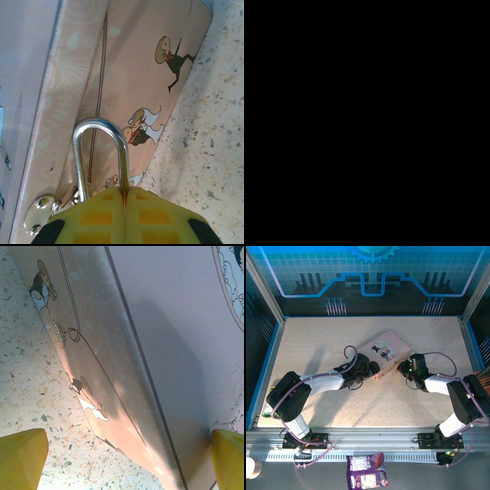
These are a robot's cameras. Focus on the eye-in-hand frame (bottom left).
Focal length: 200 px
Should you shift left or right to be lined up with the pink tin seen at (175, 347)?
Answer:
Right.
